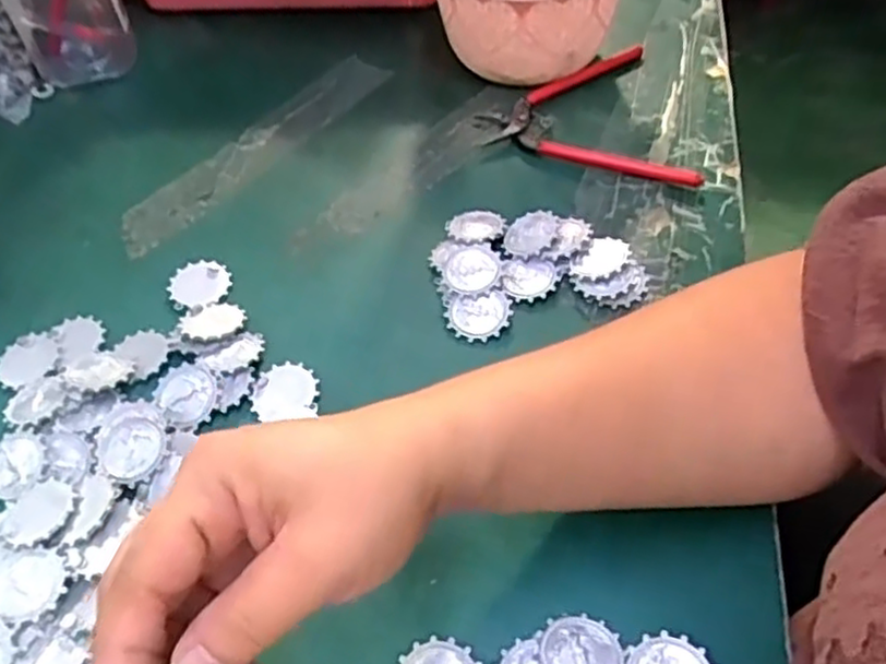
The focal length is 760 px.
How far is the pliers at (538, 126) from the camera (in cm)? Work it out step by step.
Edges: (474, 116), (704, 182)
True size across the view ≈ 15.9 cm
Apparent size = √((704 − 474)² + (182 − 116)²) = 239 px
Distance from the camera = focal length × true size ÷ apparent size = 760 × 15.9 ÷ 239 = 50.6 cm
